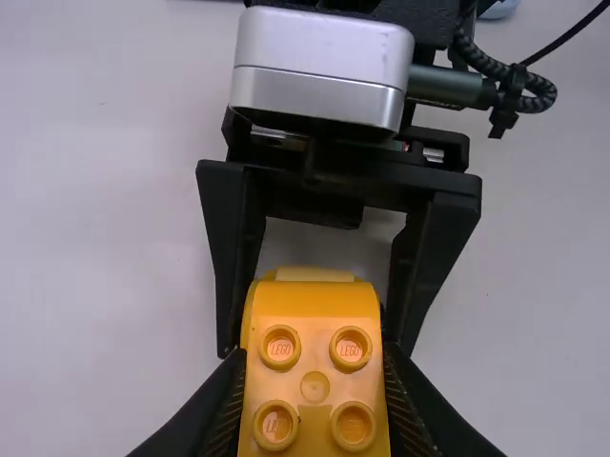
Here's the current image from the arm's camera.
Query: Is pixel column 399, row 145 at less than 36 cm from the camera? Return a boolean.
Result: true
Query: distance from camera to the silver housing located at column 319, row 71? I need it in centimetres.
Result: roughly 8.6 cm
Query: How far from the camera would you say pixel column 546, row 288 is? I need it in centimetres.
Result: roughly 19.2 cm
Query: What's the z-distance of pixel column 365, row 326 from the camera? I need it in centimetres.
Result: roughly 8.8 cm
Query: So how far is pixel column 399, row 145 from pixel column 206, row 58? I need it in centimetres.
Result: roughly 23.9 cm
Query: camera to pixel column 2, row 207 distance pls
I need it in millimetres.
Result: roughly 215 mm
